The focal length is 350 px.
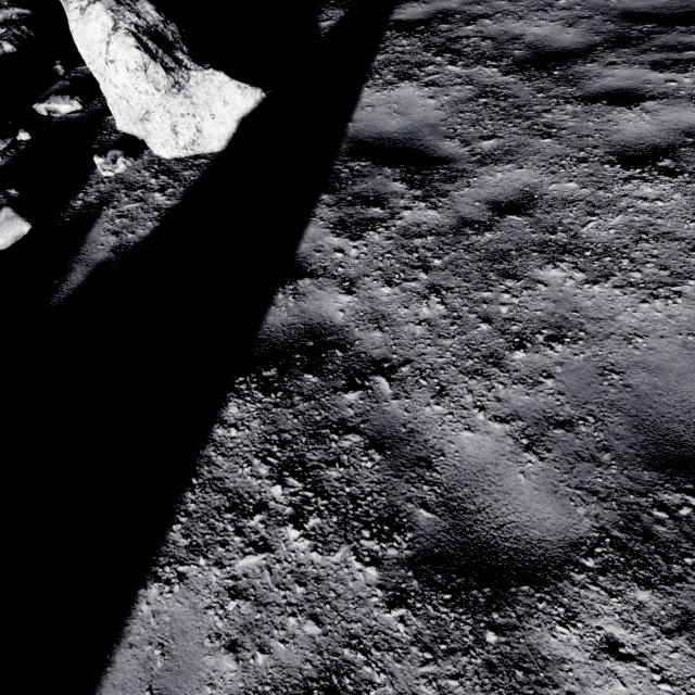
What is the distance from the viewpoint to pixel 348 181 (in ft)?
13.0

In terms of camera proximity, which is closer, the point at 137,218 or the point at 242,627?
the point at 242,627

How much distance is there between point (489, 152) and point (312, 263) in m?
2.31

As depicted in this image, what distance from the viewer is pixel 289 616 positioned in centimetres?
216

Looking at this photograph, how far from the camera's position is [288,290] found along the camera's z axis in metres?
3.37

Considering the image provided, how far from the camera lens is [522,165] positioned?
11.8ft

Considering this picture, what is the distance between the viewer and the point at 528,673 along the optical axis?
1.92m

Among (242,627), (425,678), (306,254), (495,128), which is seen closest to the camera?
(425,678)

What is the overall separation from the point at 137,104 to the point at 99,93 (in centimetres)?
217

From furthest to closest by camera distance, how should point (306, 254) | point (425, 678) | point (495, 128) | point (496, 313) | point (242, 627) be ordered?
point (495, 128)
point (306, 254)
point (496, 313)
point (242, 627)
point (425, 678)

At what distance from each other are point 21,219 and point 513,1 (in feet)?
24.1

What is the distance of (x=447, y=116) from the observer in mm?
4238

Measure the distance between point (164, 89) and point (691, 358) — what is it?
586cm

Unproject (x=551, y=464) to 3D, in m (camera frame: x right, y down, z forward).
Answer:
(1.37, 0.78, 2.33)

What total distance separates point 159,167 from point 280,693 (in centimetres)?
539

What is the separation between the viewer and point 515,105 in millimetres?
4121

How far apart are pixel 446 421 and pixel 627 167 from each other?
10.2ft

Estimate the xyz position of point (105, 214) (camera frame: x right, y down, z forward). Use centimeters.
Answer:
(-288, -159, 415)

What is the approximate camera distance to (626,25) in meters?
4.55

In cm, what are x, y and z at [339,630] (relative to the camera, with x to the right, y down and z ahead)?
(-5, 171, 210)

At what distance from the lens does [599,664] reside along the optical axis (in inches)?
74.2

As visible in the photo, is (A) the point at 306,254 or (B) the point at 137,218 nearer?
(A) the point at 306,254

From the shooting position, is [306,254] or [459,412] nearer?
[459,412]
